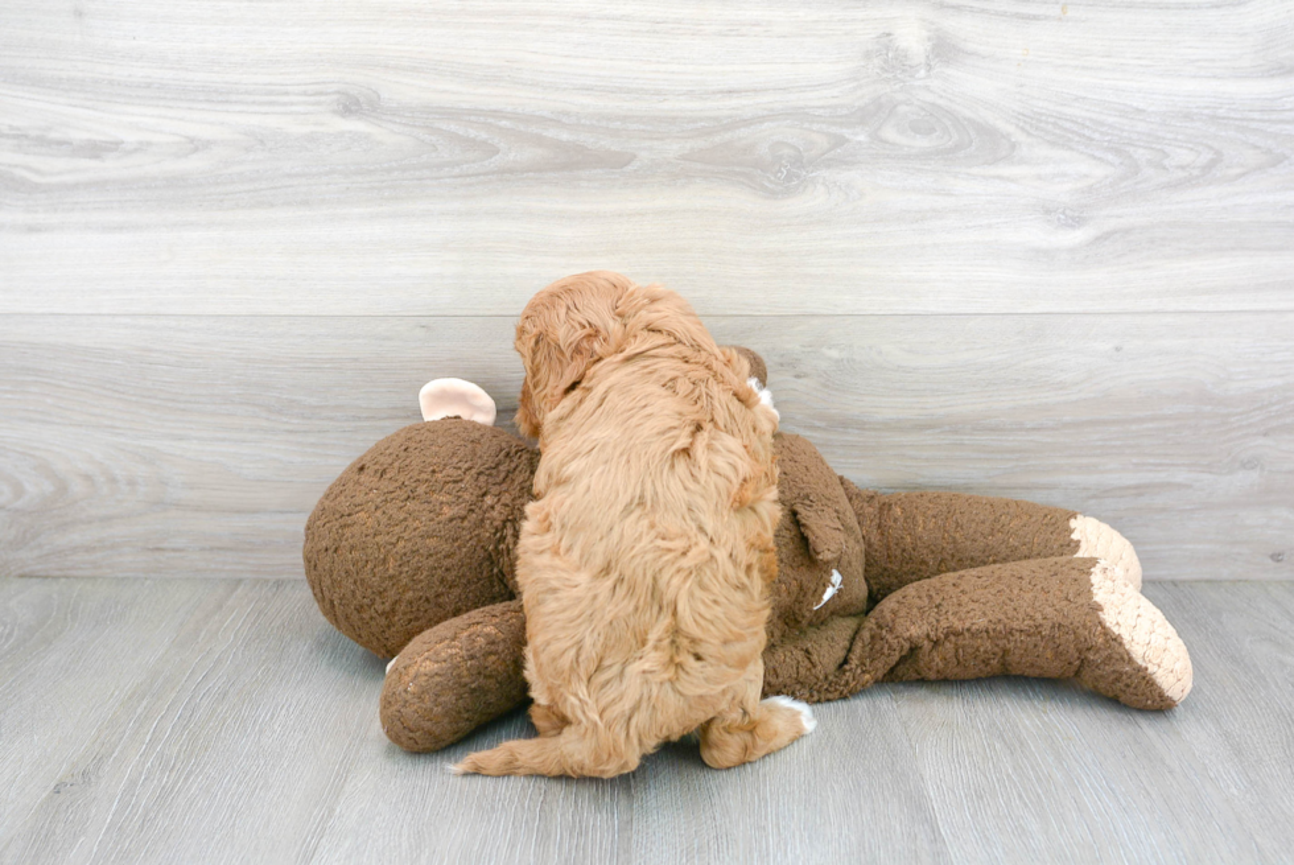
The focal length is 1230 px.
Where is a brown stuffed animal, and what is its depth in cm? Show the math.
Position in the image: (827, 581)
Edges: (305, 555), (1170, 627)
Size in pixels = √((1170 − 305)² + (627 − 555)²) = 868 px
Physical size ≈ 53.1 cm
Distance = focal length × physical size ÷ size in pixels = 1230 × 53.1 ÷ 868 = 75.2 cm
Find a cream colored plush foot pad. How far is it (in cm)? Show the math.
Position in the image: (1142, 633)
Edges: (1095, 568), (1189, 692)
Size in pixels = √((1189 − 1095)² + (692 − 568)²) = 156 px
Physical size ≈ 9.3 cm
Distance = focal length × physical size ÷ size in pixels = 1230 × 9.3 ÷ 156 = 73.3 cm
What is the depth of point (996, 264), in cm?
82.9
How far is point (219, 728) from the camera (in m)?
0.741
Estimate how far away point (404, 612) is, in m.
0.745
